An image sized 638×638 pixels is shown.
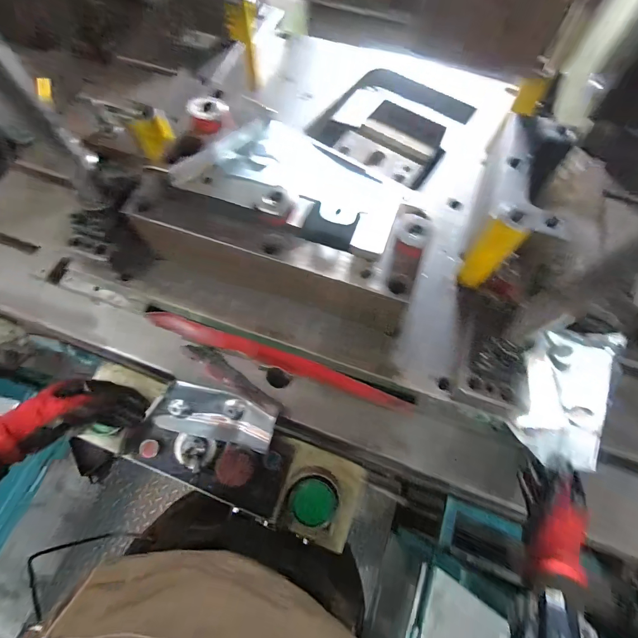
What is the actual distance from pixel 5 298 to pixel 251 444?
1.982 feet

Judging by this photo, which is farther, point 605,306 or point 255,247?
point 605,306

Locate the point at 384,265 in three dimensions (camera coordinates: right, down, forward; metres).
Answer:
(0.080, -0.066, 0.421)

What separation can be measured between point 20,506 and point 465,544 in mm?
1144

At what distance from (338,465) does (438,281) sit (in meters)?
0.338

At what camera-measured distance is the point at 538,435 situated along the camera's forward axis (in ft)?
1.705

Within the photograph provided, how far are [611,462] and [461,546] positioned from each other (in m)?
0.400

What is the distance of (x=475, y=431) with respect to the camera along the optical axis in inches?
22.04

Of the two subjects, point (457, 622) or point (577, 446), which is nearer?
point (577, 446)

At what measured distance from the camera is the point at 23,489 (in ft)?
2.927

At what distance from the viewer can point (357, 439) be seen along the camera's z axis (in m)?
0.576

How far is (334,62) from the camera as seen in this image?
3.836 feet

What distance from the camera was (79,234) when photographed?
471 millimetres

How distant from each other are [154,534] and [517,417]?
0.614 m

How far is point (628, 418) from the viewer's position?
0.677m

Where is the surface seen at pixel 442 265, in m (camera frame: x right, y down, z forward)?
(0.191, -0.084, 0.538)

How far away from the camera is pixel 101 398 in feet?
1.457

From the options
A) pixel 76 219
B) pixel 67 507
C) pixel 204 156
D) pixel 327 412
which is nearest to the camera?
pixel 204 156

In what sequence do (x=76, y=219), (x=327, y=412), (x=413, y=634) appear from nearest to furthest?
1. (x=76, y=219)
2. (x=327, y=412)
3. (x=413, y=634)

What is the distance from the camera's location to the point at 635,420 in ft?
2.188

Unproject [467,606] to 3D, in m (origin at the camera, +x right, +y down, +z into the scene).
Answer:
(0.376, 0.728, 0.876)

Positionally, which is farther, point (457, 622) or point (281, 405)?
point (457, 622)

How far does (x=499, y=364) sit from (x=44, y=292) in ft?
2.558
